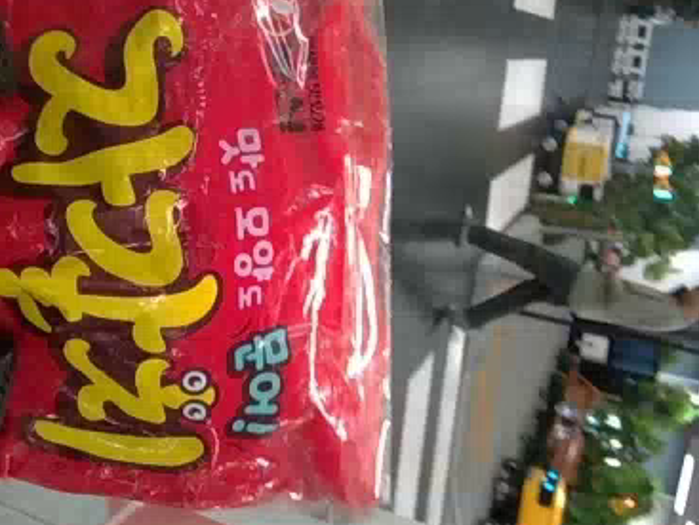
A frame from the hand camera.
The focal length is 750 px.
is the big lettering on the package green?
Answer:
no, the big lettering is yellow with a dark outline.
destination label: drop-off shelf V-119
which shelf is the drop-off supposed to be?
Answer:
the drop-off shelf is V-119.
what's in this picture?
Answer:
a shiny plastic package with korean lettering is held up close to the camera, with a blurry street, a crosswalk and a person walking behind it, all turned sideways.
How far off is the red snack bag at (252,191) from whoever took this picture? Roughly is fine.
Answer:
16cm.
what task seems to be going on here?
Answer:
it looks like someone or something is holding a packaged item up to the camera while out by a street.
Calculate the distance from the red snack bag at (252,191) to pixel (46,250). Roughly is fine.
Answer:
5cm.
